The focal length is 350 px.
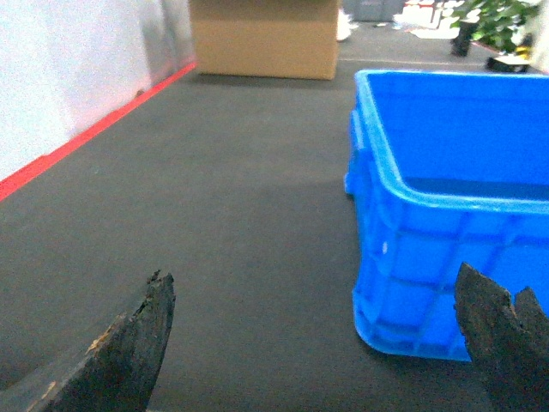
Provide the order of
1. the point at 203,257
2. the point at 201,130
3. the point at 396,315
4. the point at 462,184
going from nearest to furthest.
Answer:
the point at 396,315 < the point at 203,257 < the point at 462,184 < the point at 201,130

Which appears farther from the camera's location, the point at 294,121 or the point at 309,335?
the point at 294,121

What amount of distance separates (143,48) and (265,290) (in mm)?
890

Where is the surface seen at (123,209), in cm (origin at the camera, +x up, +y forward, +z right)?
(0.5, 49.5, -22.8)

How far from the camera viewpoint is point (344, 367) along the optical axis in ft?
0.972

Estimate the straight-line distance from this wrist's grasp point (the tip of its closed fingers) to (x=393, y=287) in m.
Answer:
0.181

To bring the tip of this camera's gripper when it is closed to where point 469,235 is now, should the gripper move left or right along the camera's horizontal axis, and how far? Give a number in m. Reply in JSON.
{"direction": "right", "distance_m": 0.109}

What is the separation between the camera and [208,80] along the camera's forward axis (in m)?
1.074

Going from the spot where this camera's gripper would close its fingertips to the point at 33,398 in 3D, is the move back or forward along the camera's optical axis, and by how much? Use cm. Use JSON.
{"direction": "back", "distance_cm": 3.7}

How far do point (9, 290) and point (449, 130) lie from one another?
0.579 meters

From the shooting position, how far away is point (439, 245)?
22.6 cm

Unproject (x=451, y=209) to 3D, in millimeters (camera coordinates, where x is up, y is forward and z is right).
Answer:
(2, 206, 101)

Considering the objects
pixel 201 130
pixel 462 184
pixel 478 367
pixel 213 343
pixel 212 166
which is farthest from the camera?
pixel 201 130

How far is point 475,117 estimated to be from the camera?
0.477 m

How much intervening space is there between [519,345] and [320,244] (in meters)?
0.353

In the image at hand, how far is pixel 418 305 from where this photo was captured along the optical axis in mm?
265

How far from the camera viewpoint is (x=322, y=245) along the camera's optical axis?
42.5 cm

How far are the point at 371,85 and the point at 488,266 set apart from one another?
31.5 cm

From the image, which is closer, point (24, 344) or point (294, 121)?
point (24, 344)

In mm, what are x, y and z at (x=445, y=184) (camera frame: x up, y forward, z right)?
(42, 521, 245)

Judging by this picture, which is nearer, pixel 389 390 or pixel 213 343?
pixel 389 390

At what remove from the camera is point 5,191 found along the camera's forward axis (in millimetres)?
541

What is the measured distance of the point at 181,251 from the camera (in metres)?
0.420

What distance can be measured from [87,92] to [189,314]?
657mm

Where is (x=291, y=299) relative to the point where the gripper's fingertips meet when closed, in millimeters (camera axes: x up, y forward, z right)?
(-66, 257, 0)

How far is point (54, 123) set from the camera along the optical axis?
681mm

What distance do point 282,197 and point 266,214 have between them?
0.048 meters
